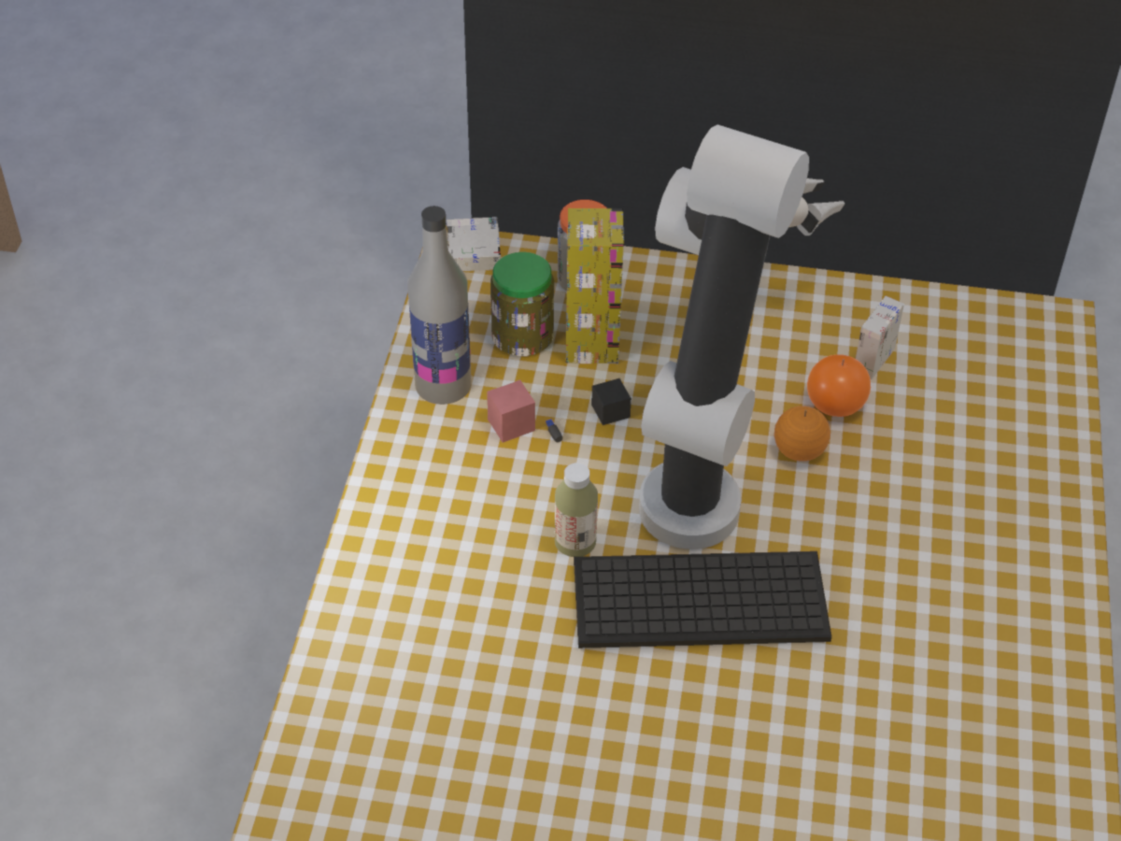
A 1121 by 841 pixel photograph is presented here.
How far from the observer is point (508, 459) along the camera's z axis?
7.662 feet

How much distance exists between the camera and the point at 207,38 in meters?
4.047

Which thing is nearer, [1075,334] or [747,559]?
[747,559]

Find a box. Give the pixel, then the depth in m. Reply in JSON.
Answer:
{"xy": [594, 285], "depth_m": 2.346}

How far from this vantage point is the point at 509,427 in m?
2.340

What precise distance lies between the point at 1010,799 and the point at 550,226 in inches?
54.51

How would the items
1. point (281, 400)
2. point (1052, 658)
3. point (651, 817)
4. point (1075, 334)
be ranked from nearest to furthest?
point (651, 817)
point (1052, 658)
point (1075, 334)
point (281, 400)

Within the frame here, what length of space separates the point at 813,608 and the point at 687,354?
348 millimetres

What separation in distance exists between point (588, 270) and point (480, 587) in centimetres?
43.9

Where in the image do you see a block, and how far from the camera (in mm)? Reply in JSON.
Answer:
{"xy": [611, 401], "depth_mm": 2352}

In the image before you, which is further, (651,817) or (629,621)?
(629,621)

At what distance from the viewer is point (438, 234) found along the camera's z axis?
2211mm

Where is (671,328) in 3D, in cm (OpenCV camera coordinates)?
(15.4, -12.8, 250.2)

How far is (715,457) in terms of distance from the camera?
2.111 metres

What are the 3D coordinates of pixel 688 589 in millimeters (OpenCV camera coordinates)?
(155, 204, 2174)

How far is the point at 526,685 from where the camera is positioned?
209.9 centimetres

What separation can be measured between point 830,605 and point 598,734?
1.109 ft

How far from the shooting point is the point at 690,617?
2.146 m

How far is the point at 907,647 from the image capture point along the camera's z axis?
2140mm
